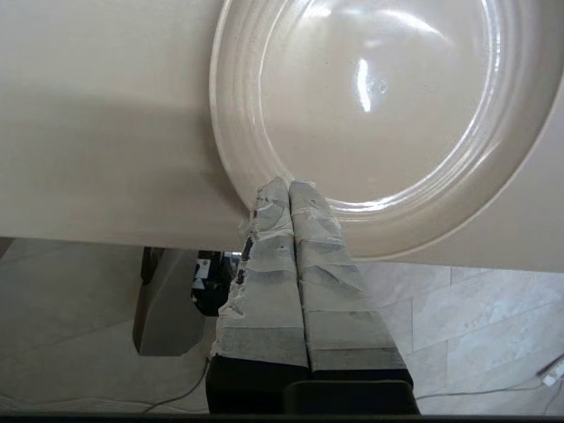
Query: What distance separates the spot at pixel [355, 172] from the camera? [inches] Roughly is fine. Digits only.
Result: 10
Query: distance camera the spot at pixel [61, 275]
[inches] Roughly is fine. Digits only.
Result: 45
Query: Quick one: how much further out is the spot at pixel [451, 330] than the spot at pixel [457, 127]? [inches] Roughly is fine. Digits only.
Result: 60
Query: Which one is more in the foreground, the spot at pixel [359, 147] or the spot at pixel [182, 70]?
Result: spot at pixel [182, 70]
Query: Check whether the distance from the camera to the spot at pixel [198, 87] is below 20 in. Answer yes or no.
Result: yes
